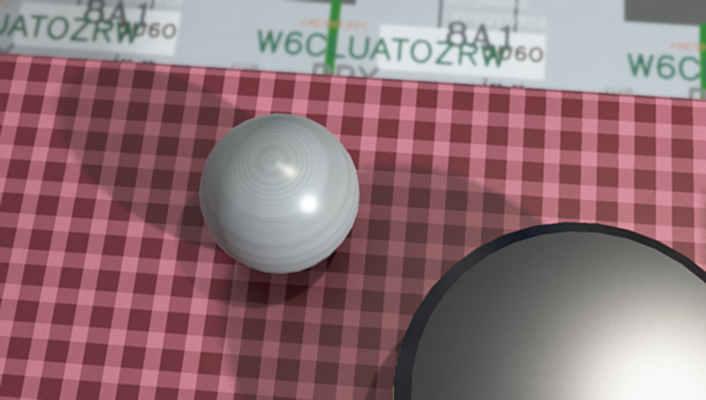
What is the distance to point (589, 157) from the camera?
1.108 ft

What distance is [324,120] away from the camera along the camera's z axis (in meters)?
0.34

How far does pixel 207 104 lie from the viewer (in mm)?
347

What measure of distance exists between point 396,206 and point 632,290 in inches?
2.87

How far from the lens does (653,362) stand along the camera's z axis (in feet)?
0.92

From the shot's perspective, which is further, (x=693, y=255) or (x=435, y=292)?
(x=693, y=255)

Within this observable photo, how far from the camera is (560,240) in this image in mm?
291

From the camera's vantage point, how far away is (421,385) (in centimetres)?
27.9

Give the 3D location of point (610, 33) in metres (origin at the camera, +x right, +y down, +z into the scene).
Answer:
(0.268, -0.173, 1.309)

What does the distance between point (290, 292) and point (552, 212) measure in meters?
0.07

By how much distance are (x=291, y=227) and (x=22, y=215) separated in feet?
0.27

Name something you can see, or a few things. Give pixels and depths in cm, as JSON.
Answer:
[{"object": "ball", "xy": [279, 192], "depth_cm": 29.5}]

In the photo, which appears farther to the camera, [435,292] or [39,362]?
[39,362]

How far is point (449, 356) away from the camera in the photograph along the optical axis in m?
0.28

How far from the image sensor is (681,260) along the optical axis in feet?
0.95

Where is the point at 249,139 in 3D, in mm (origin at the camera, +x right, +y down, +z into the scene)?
(-25, -14, 301)

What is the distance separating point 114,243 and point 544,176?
115 millimetres

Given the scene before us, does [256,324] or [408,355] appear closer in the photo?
[408,355]
